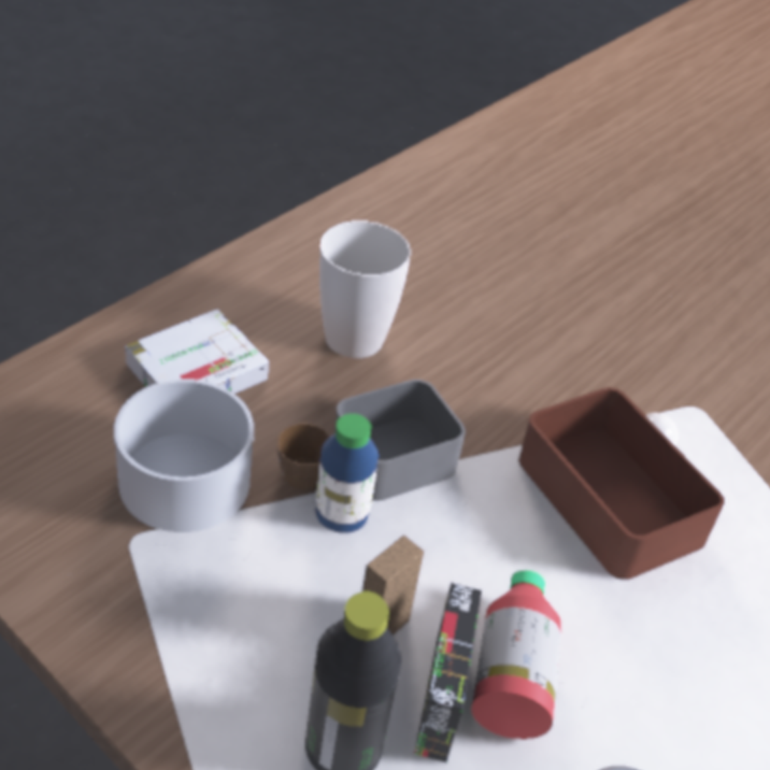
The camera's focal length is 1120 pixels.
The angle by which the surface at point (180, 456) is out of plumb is 90 deg.
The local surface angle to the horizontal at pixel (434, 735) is 90 deg.
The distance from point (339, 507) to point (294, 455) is 10 cm.
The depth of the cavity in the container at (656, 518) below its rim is 6 cm.
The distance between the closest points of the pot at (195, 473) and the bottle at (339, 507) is 7 cm.
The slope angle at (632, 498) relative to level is 0 deg.
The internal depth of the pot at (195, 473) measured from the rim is 7 cm.
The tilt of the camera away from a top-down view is 47 deg.
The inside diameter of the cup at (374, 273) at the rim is 9 cm.
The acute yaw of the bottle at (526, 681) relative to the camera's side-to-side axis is 79 deg.
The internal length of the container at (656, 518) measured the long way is 16 cm.
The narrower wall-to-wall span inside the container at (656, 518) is 11 cm.
